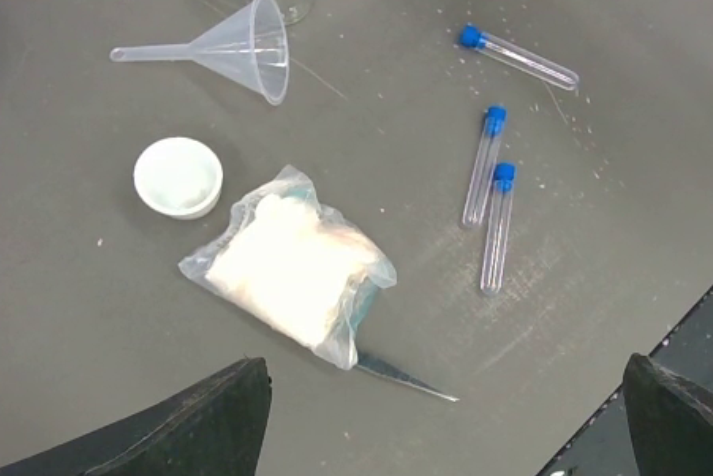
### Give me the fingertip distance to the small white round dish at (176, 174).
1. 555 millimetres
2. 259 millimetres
2. 259 millimetres

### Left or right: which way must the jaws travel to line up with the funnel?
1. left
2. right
1. left

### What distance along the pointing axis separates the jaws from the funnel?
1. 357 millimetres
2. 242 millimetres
2. 242 millimetres

